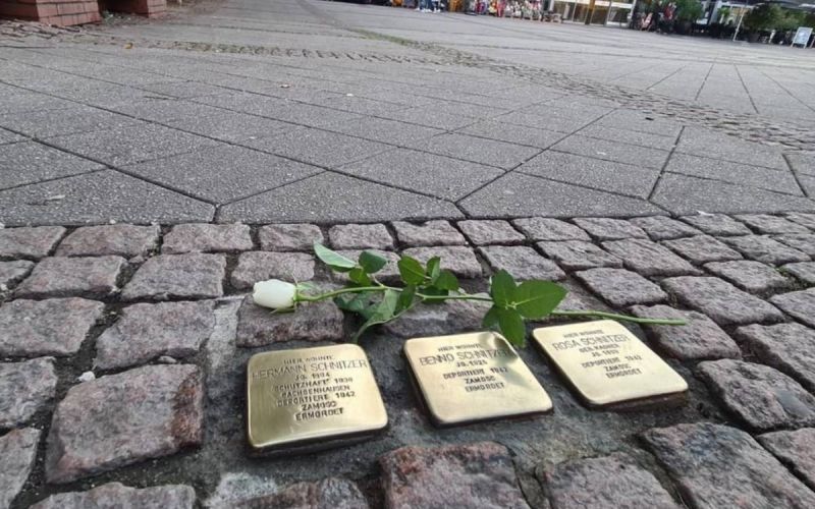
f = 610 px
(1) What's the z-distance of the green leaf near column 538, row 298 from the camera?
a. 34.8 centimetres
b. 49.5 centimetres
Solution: b
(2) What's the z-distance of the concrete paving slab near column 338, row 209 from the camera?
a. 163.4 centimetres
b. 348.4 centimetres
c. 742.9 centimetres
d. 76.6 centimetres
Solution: d
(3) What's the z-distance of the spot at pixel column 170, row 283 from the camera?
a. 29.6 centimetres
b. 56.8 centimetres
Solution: b
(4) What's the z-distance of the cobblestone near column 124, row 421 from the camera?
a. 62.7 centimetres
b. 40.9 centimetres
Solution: b
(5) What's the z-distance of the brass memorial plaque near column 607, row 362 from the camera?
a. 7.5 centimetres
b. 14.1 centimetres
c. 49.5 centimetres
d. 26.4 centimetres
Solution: c
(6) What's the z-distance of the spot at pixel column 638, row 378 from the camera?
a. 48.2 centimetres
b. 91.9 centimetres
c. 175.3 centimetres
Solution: a
